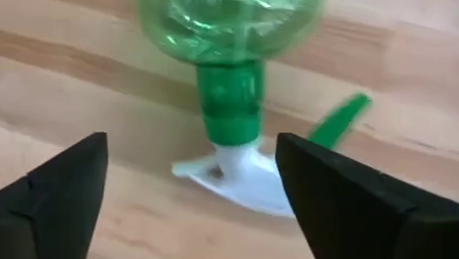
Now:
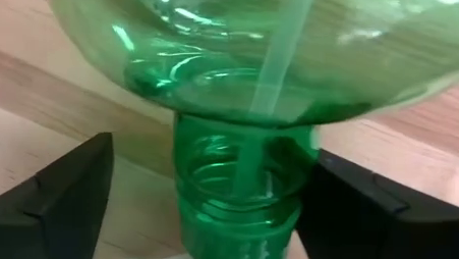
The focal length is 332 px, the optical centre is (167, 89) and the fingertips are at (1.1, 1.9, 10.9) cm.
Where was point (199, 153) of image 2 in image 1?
[212, 82]
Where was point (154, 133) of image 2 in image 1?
[185, 90]
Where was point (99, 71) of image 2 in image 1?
[165, 54]
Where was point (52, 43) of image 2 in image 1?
[122, 46]
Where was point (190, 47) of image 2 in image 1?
[202, 40]
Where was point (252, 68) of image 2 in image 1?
[233, 49]
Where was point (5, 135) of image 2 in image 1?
[104, 99]
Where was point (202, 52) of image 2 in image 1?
[207, 42]
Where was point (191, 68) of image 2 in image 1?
[204, 49]
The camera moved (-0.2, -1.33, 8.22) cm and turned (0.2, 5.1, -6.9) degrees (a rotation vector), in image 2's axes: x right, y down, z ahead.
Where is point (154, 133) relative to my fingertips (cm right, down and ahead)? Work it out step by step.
Match in image 1: (185, 90)
Lens distortion: small
Corrected for the turn = (185, 90) rotated by (-0.2, -5.1, 6.9) degrees = (155, 92)
Parallax in y = 92 - 133 = -41 px
Pixels from centre = 92 - 89 = 3 px
Depth = (focal length * move down - pixels from centre * move ahead) / parallax = (332 * (-1.33) - 3 * 8.22) / (-41) = (-441.56 - 24.66) / (-41) = -466.22 / (-41) = 11.4 cm
Right of the camera = (x - centre x) * depth / focal length = (154 - 167) * 11.4 / 332 = -0.4 cm
Down from the camera = (y - centre y) * depth / focal length = (133 - 89) * 11.4 / 332 = 1.5 cm
From the fingertips = (right, down, depth) - fingertips = (-0.4, 1.5, 11.4) - (1.1, 1.9, 10.9) = (-1.5, -0.4, 0.5) cm
Would closing now pinch that exact spot? maybe
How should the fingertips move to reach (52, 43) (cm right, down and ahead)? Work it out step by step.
Match in image 1: (122, 46)
Lens distortion: small
Corrected for the turn = (122, 46) rotated by (-0.2, -5.1, 6.9) degrees = (97, 40)
Parallax in x = 97 - 52 = 45 px
Pixels from centre = 97 - 167 = -70 px
Depth = (focal length * move right - pixels from centre * move ahead) / parallax = (332 * (-0.2) - (-70) * 8.22) / 45 = (-66.4 - (-575.4)) / 45 = 509 / 45 = 11.3 cm
Right of the camera = (x - centre x) * depth / focal length = (52 - 167) * 11.3 / 332 = -3.9 cm
Down from the camera = (y - centre y) * depth / focal length = (43 - 89) * 11.3 / 332 = -1.6 cm
From the fingertips = (right, down, depth) - fingertips = (-3.9, -1.6, 11.3) - (1.1, 1.9, 10.9) = (-5.0, -3.5, 0.4) cm
Would closing now pinch that exact spot? no
